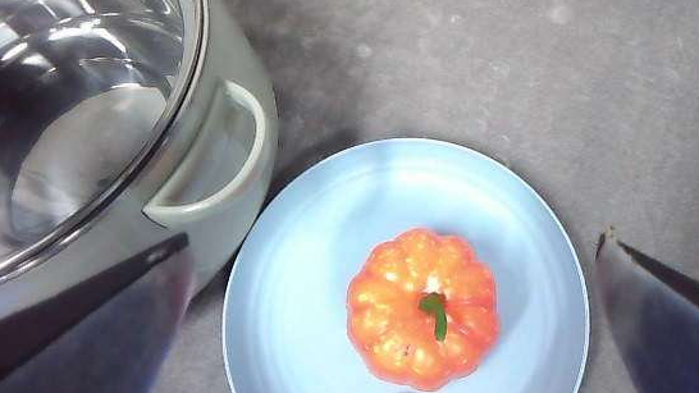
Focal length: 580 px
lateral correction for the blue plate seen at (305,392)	left
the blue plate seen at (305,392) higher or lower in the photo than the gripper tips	lower
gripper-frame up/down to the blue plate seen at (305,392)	0.177m down
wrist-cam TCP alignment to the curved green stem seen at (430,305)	0.017m right / 0.105m down
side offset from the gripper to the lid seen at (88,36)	0.199m left
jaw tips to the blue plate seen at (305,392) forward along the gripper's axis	0.135m
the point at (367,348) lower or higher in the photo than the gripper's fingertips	lower
